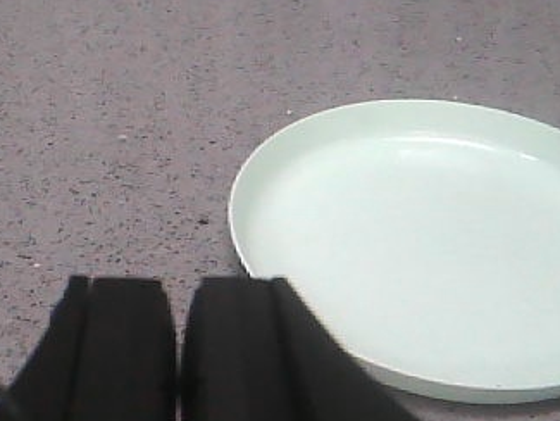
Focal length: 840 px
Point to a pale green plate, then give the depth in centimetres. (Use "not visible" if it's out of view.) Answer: (x=459, y=245), 38.8 centimetres
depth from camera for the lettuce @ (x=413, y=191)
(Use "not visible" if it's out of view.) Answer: not visible
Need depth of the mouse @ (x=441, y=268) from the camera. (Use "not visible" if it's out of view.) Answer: not visible
